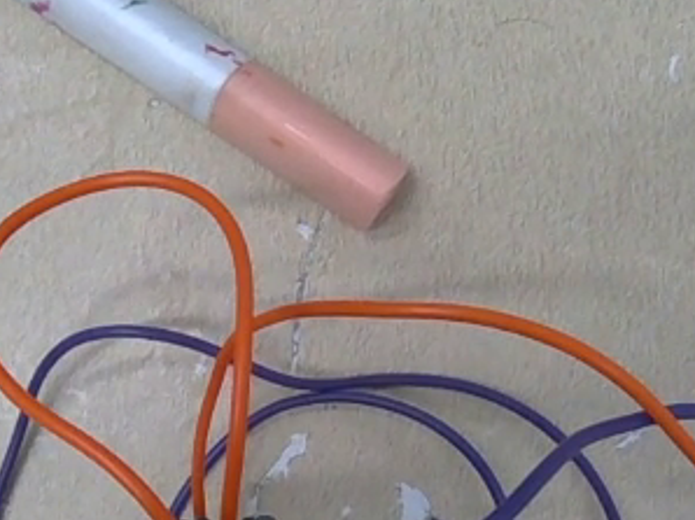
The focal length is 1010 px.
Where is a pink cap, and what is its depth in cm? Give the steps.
Location: (309, 143)
Edges: (224, 89), (390, 201)
Size in pixels = sqrt((390 - 224)^2 + (201 - 89)^2) = 200 px
Real size: about 3.1 cm
Distance from the camera = focal length * real size / size in pixels = 1010 * 3.1 / 200 = 15.7 cm
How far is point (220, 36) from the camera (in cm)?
15.9
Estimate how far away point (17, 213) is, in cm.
16.5
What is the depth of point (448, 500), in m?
0.164
